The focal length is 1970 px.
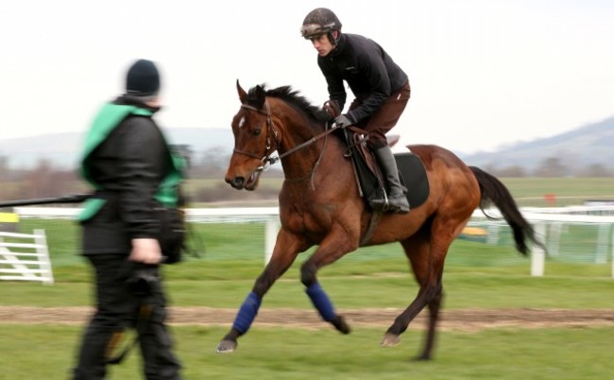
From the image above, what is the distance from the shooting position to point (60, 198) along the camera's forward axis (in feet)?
36.6

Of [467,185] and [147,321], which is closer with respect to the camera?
[147,321]

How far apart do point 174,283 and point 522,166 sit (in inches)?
1466

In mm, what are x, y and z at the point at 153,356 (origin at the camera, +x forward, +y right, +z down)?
(10060, -784, 852)

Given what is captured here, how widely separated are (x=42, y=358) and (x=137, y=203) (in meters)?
5.38

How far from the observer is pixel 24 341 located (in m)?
16.2

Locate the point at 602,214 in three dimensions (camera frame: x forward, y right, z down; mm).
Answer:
(38586, 5784, 472)

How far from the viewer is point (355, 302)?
22429 mm

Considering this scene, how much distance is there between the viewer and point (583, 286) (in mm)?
25869

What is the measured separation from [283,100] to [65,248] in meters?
14.9

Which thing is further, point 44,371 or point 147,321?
point 44,371

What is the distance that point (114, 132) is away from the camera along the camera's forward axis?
9639 millimetres

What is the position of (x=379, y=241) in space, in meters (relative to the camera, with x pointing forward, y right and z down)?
(17.22, 0.63, 0.45)

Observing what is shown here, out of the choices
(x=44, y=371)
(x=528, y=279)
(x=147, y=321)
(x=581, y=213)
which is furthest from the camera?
(x=581, y=213)

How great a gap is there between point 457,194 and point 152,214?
341 inches

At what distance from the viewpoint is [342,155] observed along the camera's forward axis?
16593 mm

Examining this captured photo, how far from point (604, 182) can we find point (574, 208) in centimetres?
2678

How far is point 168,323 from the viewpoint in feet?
60.8

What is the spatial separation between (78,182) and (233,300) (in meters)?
10.8

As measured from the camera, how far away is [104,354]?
9901 mm

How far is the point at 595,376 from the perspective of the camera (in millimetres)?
14183

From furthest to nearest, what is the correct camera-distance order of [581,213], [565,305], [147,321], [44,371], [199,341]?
[581,213] → [565,305] → [199,341] → [44,371] → [147,321]

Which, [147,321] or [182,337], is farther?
[182,337]
